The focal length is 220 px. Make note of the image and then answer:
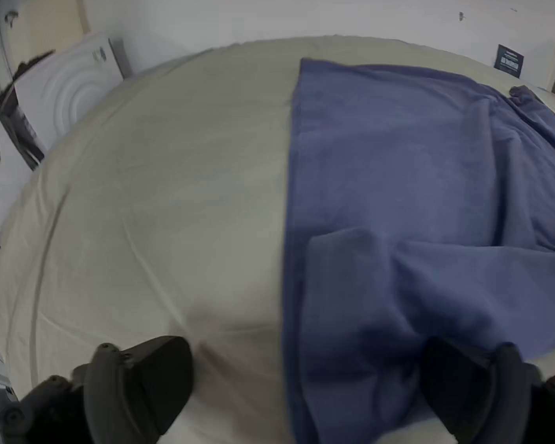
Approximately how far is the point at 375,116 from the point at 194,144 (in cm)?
19.0

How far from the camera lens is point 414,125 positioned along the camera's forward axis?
0.590 feet

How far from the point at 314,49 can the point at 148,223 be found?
586 mm

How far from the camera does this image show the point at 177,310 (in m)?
0.119

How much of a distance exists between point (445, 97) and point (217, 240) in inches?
12.21

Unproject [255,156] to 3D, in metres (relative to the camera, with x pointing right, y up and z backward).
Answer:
(-0.020, 0.057, -0.188)

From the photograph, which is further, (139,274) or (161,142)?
(161,142)

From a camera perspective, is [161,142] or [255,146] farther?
[161,142]

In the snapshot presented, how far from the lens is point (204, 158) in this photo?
0.202m

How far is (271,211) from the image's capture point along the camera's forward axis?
149 millimetres

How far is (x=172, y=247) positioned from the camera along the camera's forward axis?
147mm

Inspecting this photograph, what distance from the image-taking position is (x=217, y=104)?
28.5cm

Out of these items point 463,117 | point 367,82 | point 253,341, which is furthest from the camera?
point 367,82

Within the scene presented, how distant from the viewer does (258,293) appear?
0.118 metres

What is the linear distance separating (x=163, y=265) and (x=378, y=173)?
6.59 inches

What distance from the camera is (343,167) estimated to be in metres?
0.162

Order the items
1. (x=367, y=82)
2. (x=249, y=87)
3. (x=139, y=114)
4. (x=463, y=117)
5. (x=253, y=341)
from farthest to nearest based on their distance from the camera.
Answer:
(x=139, y=114) > (x=249, y=87) > (x=367, y=82) > (x=463, y=117) > (x=253, y=341)

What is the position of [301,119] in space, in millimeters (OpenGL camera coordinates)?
(21, 103, -209)

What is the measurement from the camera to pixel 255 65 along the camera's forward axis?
40.8cm

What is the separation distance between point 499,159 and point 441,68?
1.225 feet

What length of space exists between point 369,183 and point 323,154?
0.046 meters

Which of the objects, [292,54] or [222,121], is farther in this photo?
[292,54]

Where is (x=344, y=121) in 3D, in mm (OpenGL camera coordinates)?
(62, 97, -194)
